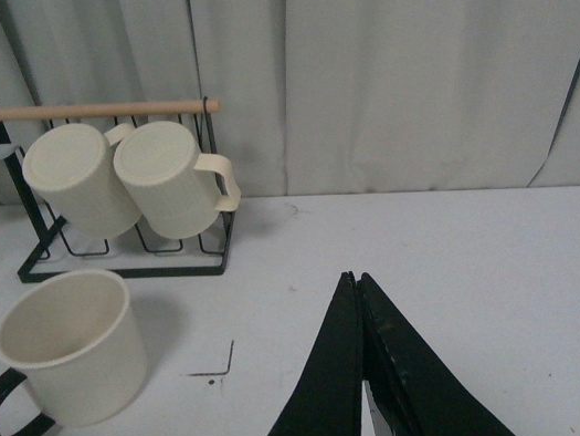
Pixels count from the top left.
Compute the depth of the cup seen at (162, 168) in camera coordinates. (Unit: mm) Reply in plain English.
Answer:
The camera depth at the cup seen at (162, 168) is 382 mm.
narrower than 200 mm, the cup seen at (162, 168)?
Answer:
yes
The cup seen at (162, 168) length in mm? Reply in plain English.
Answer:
The longest visible dimension of the cup seen at (162, 168) is 115 mm.
